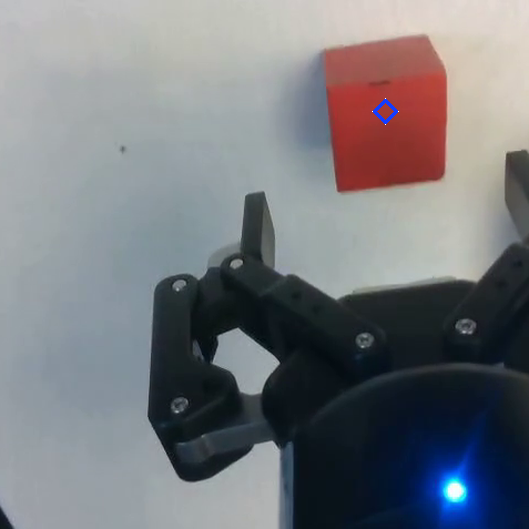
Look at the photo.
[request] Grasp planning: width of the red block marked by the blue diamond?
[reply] About 0.049 m.
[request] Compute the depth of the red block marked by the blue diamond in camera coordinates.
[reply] About 0.280 m.
